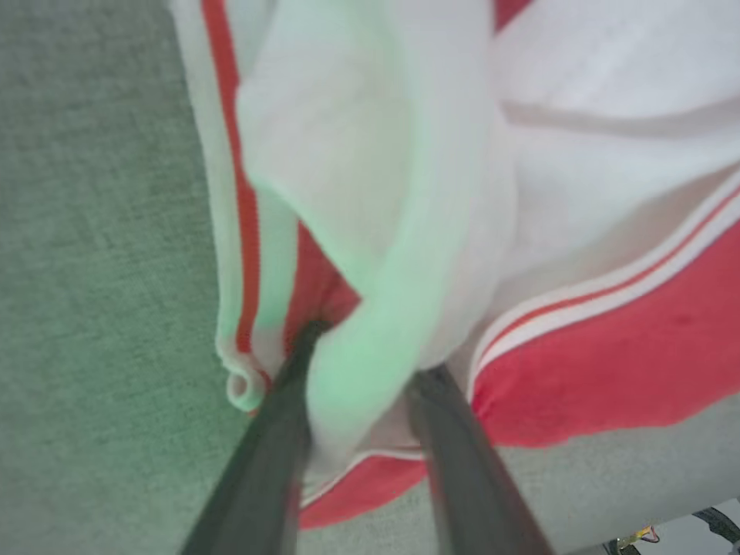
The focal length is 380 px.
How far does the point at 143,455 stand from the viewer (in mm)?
93

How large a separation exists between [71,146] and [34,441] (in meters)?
0.072

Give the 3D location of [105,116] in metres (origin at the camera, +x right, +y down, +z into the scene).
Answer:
(-0.046, -0.028, 0.063)

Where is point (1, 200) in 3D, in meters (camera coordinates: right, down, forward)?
(-0.067, -0.014, 0.066)

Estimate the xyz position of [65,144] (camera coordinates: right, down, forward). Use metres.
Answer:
(-0.054, -0.023, 0.064)

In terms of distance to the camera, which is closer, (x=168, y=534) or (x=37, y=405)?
(x=37, y=405)

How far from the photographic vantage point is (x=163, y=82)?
6.2 centimetres

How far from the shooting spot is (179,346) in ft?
0.271

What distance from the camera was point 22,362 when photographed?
0.259 ft

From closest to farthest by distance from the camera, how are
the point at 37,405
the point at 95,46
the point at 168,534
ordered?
the point at 95,46 → the point at 37,405 → the point at 168,534

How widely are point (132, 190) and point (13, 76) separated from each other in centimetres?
2.6

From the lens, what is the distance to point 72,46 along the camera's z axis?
5.9 cm

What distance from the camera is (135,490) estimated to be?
98 millimetres

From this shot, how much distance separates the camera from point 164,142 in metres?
0.066

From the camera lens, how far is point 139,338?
0.262 feet

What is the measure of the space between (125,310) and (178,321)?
0.010 m

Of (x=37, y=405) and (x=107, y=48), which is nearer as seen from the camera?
(x=107, y=48)

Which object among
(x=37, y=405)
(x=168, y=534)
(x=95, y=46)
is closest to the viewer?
(x=95, y=46)

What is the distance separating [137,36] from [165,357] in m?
0.062

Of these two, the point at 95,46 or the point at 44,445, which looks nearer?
the point at 95,46

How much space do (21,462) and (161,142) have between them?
8.9 centimetres

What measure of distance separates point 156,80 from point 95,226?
0.029 metres

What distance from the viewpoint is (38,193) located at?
0.218 feet
